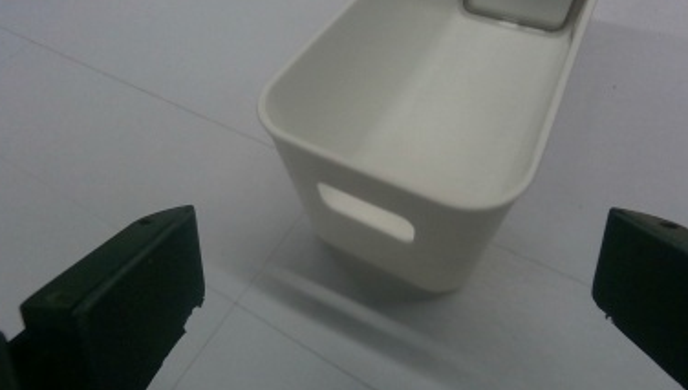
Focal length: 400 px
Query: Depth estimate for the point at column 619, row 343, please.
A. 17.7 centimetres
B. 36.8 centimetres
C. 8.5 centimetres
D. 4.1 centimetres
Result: A
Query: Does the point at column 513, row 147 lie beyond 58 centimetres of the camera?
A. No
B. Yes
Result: A
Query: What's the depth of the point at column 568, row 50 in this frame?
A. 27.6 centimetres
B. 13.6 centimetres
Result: A
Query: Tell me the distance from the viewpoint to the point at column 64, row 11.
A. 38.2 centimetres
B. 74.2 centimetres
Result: A
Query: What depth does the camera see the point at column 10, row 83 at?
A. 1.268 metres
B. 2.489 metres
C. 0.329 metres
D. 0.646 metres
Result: C
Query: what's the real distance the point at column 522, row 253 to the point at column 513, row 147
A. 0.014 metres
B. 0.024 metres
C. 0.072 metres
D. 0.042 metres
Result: C
